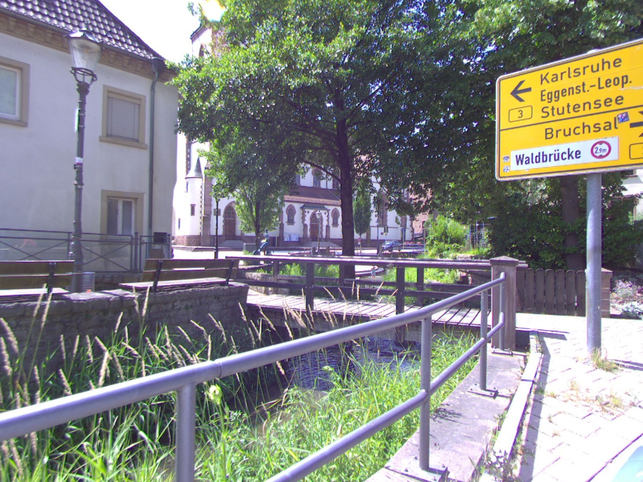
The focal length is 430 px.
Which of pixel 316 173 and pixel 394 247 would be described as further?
pixel 394 247

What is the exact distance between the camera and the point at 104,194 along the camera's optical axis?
1226cm

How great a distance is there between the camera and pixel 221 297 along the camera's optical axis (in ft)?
23.7

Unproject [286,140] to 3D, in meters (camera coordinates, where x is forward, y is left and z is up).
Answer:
(15.92, 1.30, 3.62)

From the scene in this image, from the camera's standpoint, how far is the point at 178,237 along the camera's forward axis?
59021mm

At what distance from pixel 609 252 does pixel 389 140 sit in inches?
316

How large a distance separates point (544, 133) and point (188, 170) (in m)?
57.2

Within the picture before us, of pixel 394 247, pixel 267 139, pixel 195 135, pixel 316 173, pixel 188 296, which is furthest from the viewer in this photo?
pixel 394 247

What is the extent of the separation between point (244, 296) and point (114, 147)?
7014mm

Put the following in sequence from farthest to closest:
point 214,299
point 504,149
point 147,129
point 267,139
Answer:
point 147,129 → point 267,139 → point 214,299 → point 504,149

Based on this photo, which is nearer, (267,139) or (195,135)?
(267,139)

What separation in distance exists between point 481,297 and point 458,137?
1045cm

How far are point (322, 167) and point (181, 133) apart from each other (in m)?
5.20

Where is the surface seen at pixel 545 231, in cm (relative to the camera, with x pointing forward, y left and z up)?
(1444, -734, 31)

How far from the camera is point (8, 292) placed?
4748 mm

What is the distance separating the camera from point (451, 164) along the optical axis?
17198 mm

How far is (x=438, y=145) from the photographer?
16.1 m

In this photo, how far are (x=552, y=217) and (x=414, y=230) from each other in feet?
215

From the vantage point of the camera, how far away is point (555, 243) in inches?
567

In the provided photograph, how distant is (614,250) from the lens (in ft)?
43.8

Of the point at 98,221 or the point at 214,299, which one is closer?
the point at 214,299

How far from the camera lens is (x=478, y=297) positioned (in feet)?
20.7

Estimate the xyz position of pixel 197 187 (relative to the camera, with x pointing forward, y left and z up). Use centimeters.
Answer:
(5420, 1582, 651)
